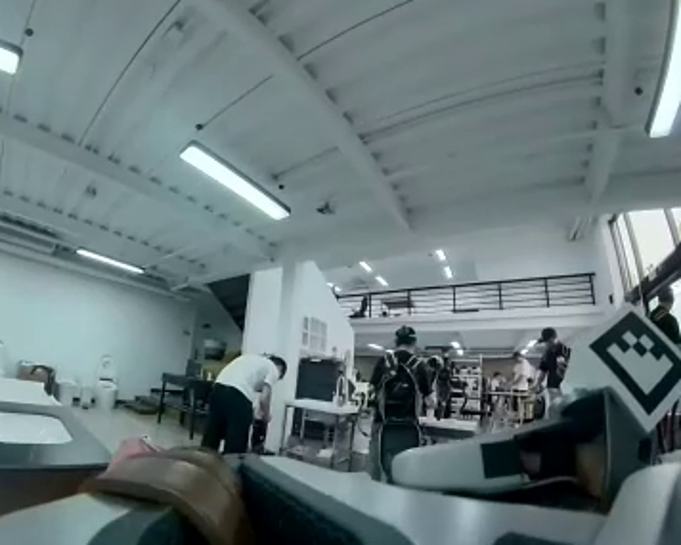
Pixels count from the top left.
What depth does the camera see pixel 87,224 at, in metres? Roughly 3.033m.
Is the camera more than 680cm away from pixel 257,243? no
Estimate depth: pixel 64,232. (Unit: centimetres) Around 277.0cm.
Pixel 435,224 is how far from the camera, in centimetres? Somewhere near 318.1cm.
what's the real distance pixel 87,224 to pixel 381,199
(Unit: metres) Somewhere around 3.839m.
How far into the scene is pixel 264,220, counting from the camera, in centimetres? Looks like 345.3cm.
